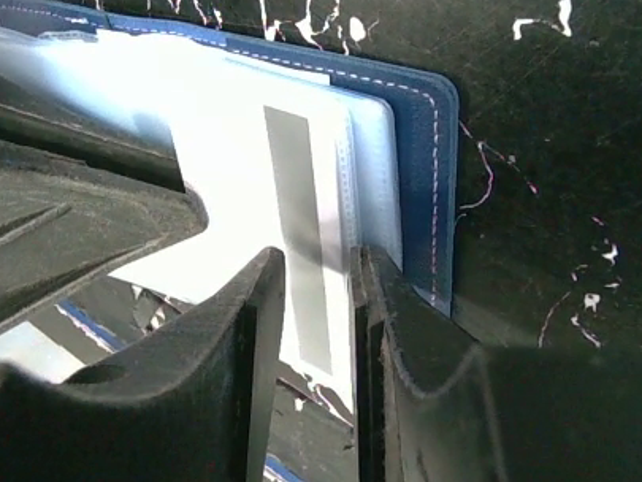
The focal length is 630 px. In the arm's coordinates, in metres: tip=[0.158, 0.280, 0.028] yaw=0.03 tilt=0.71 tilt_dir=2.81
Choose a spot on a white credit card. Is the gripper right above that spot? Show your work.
White credit card: at (294, 197)
Spot straight below the gripper: (327, 247)
Offset right in the image ≈ -0.010 m
Offset up in the image ≈ 0.011 m
Image right, in the arm's axes = (cos(yaw), sin(yaw)) = (cos(0.03), sin(0.03)) = (1.000, 0.030)
Image up, in the arm's axes = (-sin(yaw), cos(yaw)) = (-0.030, 1.000)
Move = offset right × image right + offset up × image up = -0.010 × (1.000, 0.030) + 0.011 × (-0.030, 1.000) = (-0.010, 0.011) m
New position = tip + move = (0.158, 0.280) + (-0.010, 0.011) = (0.148, 0.291) m
Length of the move = √((-0.010)² + 0.011²) = 0.015 m
Lined up (within 0.02 m)? 0.015 < 0.02, so yes
